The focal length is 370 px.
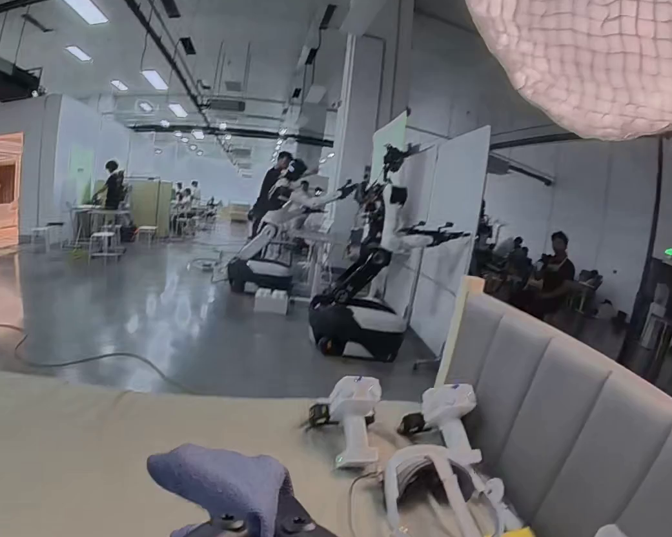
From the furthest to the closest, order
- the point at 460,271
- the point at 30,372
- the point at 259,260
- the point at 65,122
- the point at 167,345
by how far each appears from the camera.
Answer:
the point at 65,122
the point at 259,260
the point at 460,271
the point at 167,345
the point at 30,372

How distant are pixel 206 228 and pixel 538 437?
20.935 feet

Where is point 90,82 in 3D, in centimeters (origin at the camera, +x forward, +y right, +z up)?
(554.2, -445.3, 391.7)

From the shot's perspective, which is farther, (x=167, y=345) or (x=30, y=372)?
(x=167, y=345)

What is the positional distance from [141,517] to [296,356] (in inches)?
79.93

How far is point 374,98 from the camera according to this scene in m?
5.695

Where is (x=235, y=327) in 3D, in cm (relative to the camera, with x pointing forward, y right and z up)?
(286.6, -80.9, -46.9)

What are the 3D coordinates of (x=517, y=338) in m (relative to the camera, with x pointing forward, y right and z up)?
(0.740, 0.401, -0.135)

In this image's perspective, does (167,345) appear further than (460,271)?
No

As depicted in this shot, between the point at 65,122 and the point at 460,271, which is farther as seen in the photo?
the point at 65,122

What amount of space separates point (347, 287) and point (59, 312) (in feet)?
7.909

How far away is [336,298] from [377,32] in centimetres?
507.0

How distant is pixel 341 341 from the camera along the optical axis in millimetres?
2508

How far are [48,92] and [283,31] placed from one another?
4.645 meters

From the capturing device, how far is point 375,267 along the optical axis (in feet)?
8.620

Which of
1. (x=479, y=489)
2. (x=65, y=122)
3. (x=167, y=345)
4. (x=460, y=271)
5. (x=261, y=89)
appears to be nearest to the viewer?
(x=479, y=489)

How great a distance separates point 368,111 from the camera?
5.712 meters

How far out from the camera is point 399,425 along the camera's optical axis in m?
0.876

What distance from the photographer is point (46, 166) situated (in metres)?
5.017

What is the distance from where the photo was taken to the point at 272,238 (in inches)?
157.78

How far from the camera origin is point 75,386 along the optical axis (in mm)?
762

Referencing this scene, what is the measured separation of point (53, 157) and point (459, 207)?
6.411 meters

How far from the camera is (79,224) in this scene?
532.0cm
